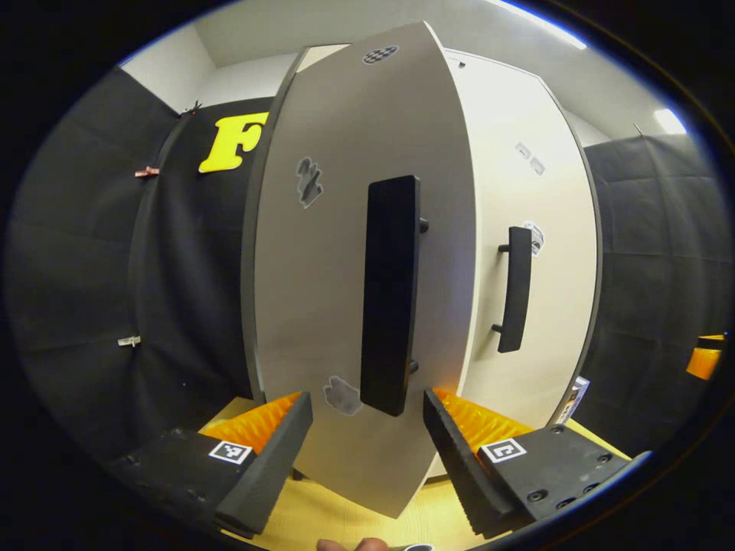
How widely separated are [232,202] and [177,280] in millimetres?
381

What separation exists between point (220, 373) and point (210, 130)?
3.709ft

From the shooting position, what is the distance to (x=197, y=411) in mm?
687

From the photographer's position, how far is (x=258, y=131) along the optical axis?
0.755m

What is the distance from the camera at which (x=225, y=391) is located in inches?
29.13

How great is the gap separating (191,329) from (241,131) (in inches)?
35.71

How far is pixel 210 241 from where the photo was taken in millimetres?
728

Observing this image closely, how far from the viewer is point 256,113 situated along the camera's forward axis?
29.76 inches

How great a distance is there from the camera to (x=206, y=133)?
0.699m

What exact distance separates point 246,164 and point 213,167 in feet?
0.458

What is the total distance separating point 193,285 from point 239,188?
16.75 inches

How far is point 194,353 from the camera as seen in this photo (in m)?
0.712

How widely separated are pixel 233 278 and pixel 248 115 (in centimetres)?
79.9

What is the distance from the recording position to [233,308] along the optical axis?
0.755 metres

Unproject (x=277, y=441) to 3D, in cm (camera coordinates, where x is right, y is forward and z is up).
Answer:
(-3.9, 7.7, -8.2)

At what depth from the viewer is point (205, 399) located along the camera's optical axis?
0.712 metres

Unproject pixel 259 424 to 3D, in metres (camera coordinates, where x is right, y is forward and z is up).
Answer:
(-0.054, 0.092, -0.084)

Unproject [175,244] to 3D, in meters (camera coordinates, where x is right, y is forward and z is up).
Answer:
(-0.698, 0.686, 0.131)
